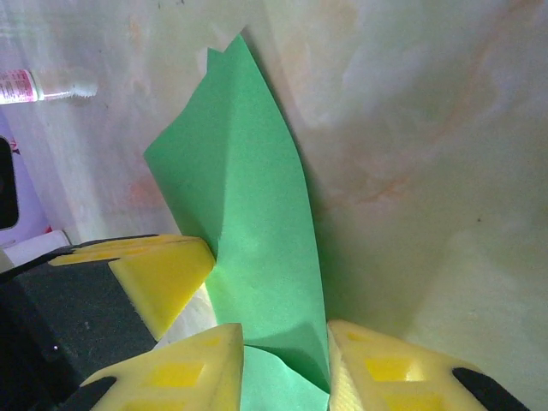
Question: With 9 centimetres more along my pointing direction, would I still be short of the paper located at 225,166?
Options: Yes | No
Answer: No

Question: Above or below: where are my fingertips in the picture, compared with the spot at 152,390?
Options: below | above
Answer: above

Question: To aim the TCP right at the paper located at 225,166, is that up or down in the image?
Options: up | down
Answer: up

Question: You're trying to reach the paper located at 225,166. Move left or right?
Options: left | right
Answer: left

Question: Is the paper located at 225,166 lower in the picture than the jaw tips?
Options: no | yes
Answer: no

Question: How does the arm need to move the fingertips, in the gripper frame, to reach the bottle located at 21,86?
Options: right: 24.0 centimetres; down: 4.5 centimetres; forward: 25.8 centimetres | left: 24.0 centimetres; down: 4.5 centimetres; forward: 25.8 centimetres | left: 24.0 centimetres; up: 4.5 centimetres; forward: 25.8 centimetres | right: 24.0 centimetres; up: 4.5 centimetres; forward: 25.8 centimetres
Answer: left: 24.0 centimetres; up: 4.5 centimetres; forward: 25.8 centimetres

